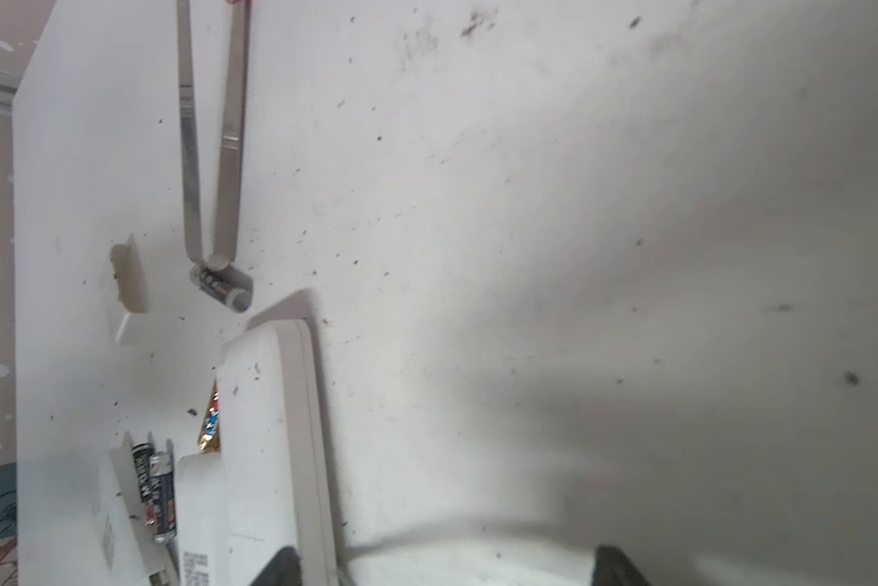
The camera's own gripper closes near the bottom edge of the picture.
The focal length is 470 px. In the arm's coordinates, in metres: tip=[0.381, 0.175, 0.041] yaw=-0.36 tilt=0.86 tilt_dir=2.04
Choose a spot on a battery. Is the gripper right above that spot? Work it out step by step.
Battery: pixel (160, 463)
Spot straight below the gripper: (521, 526)
Offset right in the picture: about -0.222 m
Offset up in the picture: about -0.020 m, ignoring height (the point only appears above the landing spot because of the viewpoint)
Picture right, in the arm's axes = (cos(yaw), sin(yaw)) = (cos(-0.36), sin(-0.36)) = (0.936, -0.352)
Picture up, in the arm's axes = (-sin(yaw), cos(yaw)) = (0.352, 0.936)
Move = offset right * picture right + offset up * picture up = -0.222 * (0.936, -0.352) + (-0.020) * (0.352, 0.936) = (-0.215, 0.059) m
Target = tip + move = (0.381, 0.175) + (-0.215, 0.059) = (0.166, 0.234) m
Length of the move = sqrt((-0.215)^2 + 0.059^2) = 0.223 m
Lined up (within 0.02 m)? 0.223 >= 0.02, so no
